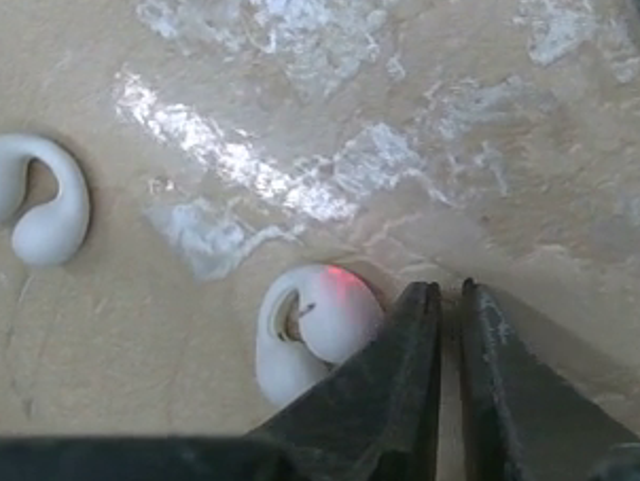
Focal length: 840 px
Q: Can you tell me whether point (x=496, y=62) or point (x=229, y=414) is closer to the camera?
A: point (x=496, y=62)
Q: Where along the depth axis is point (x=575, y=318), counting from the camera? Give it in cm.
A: about 14.4 cm
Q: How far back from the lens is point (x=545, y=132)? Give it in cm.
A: about 14.2 cm
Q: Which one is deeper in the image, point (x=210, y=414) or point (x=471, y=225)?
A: point (x=210, y=414)
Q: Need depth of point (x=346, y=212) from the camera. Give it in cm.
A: about 15.7 cm
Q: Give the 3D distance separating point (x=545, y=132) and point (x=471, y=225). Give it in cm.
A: about 2.1 cm
